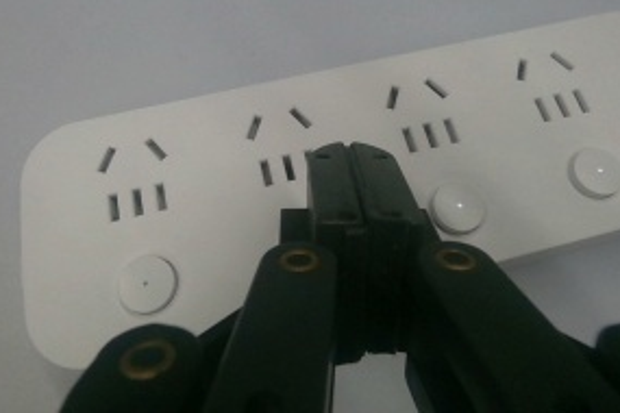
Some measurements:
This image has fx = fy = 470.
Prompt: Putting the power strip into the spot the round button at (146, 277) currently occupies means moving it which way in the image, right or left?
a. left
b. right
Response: a. left

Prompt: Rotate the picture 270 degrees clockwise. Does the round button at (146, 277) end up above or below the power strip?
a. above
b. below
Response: b. below

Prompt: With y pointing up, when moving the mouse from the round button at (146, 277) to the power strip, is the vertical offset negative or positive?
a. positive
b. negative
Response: a. positive

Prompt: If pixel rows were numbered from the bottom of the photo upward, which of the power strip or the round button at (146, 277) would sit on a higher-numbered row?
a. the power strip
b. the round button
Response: a. the power strip

